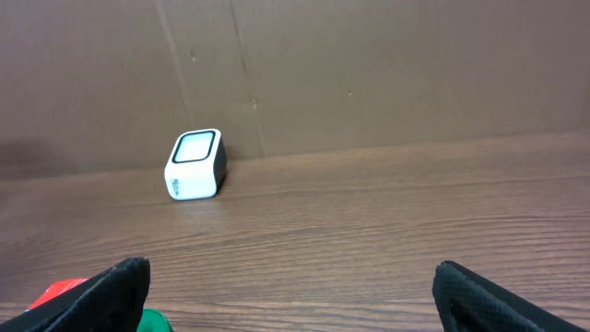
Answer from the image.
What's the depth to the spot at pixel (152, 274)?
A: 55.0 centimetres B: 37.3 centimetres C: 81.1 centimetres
B
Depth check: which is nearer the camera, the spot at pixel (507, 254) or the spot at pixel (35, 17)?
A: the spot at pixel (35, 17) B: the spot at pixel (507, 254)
B
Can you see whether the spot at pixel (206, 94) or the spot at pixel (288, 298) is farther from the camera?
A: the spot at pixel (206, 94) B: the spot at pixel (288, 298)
A
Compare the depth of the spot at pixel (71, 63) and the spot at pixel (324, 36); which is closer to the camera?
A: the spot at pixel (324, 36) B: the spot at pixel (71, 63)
A
